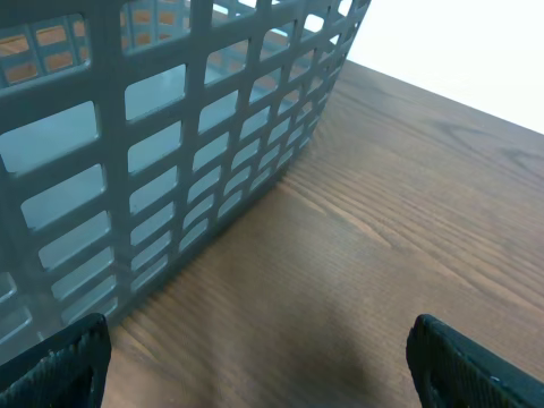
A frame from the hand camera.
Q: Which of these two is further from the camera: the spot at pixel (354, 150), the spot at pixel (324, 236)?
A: The spot at pixel (354, 150)
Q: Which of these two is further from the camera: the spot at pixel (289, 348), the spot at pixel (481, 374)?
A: The spot at pixel (289, 348)
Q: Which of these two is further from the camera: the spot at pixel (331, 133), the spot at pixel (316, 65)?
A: The spot at pixel (331, 133)
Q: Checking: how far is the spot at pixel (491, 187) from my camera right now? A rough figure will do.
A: 0.41 m
